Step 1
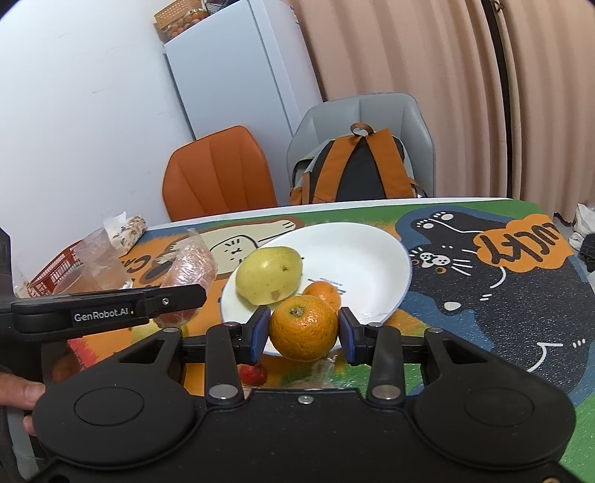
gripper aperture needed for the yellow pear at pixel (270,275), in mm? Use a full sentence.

The yellow pear at pixel (270,275) is approximately 74 millimeters in width.

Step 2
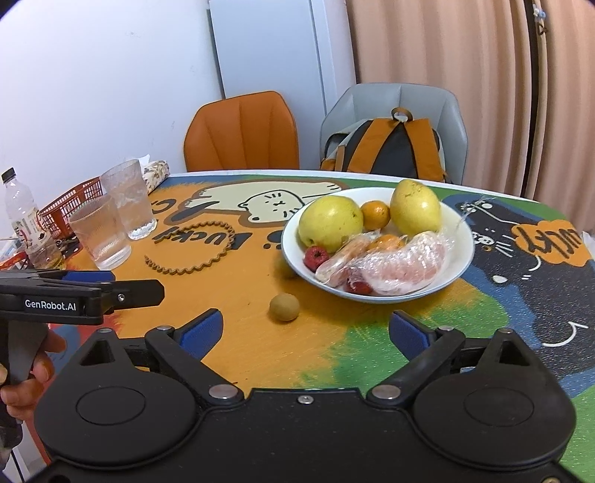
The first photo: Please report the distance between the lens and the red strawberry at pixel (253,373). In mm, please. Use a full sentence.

The estimated depth of the red strawberry at pixel (253,373) from the camera is 227 millimeters.

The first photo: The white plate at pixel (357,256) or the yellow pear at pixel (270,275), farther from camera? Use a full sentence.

Of the white plate at pixel (357,256) and the yellow pear at pixel (270,275), the more distant from the viewpoint is the white plate.

